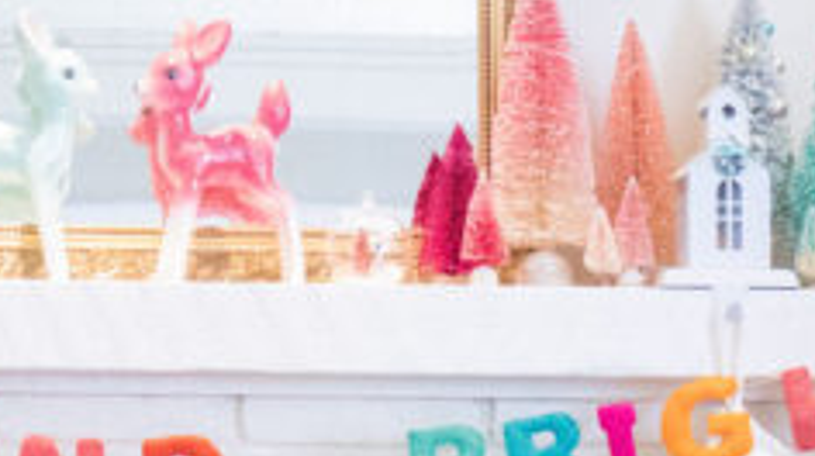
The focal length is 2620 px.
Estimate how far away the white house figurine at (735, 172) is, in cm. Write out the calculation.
Edge pixels: (729, 84), (729, 282)
Real span: about 22.9 cm
Span in pixels = 282 - 84 = 198 px
Distance = focal length * real span / span in pixels = 2620 * 22.9 / 198 = 303.0 cm
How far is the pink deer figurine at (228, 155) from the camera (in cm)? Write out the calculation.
Edge pixels: (165, 49), (186, 277)
Real span: about 26.4 cm
Span in pixels = sqrt((186 - 165)^2 + (277 - 49)^2) = 229 px
Distance = focal length * real span / span in pixels = 2620 * 26.4 / 229 = 302.0 cm
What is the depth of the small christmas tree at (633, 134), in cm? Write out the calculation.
Edge pixels: (636, 26), (636, 264)
Real span: about 28.3 cm
Span in pixels = 264 - 26 = 238 px
Distance = focal length * real span / span in pixels = 2620 * 28.3 / 238 = 311.5 cm
